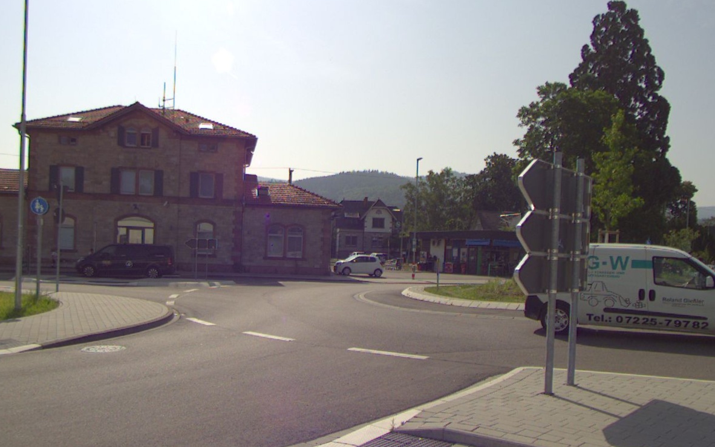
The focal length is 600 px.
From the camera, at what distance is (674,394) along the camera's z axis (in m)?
6.36

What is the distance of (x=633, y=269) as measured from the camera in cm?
1250

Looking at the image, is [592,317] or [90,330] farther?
[592,317]

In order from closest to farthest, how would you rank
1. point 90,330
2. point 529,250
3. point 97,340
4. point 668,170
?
1. point 529,250
2. point 97,340
3. point 90,330
4. point 668,170

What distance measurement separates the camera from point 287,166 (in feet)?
218

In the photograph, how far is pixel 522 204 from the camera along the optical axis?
6351 mm

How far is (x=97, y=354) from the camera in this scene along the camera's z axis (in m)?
8.42

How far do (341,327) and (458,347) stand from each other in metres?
2.91

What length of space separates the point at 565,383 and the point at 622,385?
0.54 m

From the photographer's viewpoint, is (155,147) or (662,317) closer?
(662,317)

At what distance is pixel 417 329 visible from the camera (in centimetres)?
1210

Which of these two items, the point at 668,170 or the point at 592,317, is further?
the point at 668,170

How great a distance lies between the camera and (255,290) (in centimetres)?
2179

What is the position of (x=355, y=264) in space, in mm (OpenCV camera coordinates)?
(-215, 2785, 42868)

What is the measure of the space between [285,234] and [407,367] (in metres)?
32.4

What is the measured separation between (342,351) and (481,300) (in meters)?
10.4

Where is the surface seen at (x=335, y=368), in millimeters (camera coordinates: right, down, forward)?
(-310, 1890, 8022)

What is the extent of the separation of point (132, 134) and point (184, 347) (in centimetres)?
3587

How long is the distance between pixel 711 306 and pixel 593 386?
6.59m

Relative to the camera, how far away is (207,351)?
893cm

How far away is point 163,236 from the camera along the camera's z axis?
3767 cm

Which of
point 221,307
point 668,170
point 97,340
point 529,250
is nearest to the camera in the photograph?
point 529,250

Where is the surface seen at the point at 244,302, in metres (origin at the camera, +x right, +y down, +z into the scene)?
(-3.30, 2.21, 16.96)
